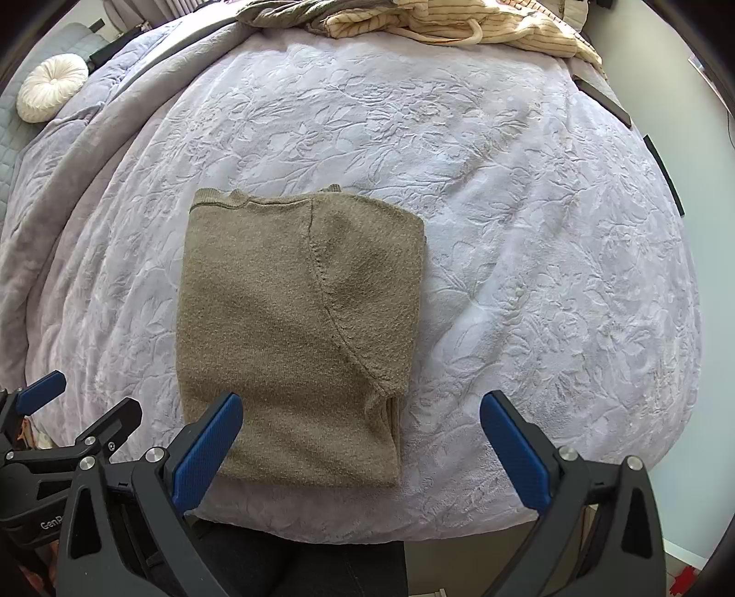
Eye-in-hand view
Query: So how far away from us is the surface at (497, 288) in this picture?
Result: about 26.8 cm
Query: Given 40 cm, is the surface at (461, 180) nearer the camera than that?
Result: yes
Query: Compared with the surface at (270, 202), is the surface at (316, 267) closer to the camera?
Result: yes
